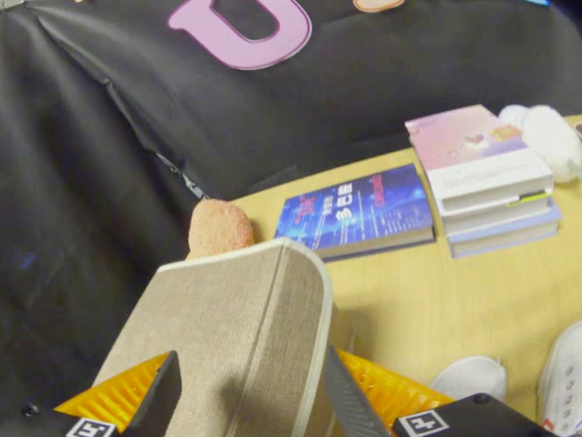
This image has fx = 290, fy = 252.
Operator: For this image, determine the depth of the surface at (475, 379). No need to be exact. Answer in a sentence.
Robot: Seen from the camera, the surface at (475, 379) lies at a depth of 7 in.
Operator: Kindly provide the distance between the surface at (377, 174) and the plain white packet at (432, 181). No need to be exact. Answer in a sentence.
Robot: I can't tell, because I don't see any plain white packet.
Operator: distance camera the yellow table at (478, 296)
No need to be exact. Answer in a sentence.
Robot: The yellow table at (478, 296) appears at a camera distance of 11 in.
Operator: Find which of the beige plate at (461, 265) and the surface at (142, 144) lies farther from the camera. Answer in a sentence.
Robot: I can't spot any beige plate.
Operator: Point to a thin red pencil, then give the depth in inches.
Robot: The camera can't see the thin red pencil from here.
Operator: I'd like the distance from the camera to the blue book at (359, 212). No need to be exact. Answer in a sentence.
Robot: The distance between the lens and the blue book at (359, 212) is 17 in.
